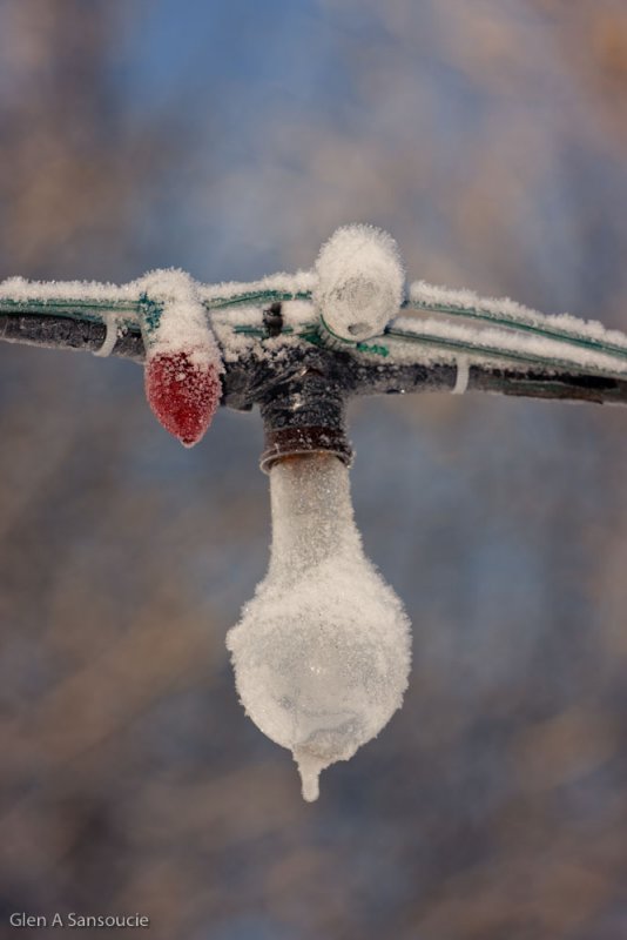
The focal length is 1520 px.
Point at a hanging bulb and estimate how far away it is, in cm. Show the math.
Location: (318, 625)
Endpoints: (314, 454), (316, 797)
Size in the image = sqrt((316 - 314)^2 + (797 - 454)^2) = 343 px
Physical size: about 11.3 cm
Depth = focal length * physical size / size in the image = 1520 * 11.3 / 343 = 50.1 cm
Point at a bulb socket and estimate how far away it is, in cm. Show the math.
Location: (304, 418)
Endpoints: (268, 472), (331, 378)
Size in the image = sqrt((331 - 268)^2 + (472 - 378)^2) = 113 px
Physical size: about 3.9 cm
Depth = focal length * physical size / size in the image = 1520 * 3.9 / 113 = 52.5 cm
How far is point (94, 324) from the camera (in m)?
0.502
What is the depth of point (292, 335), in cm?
51.7
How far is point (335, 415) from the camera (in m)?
0.524
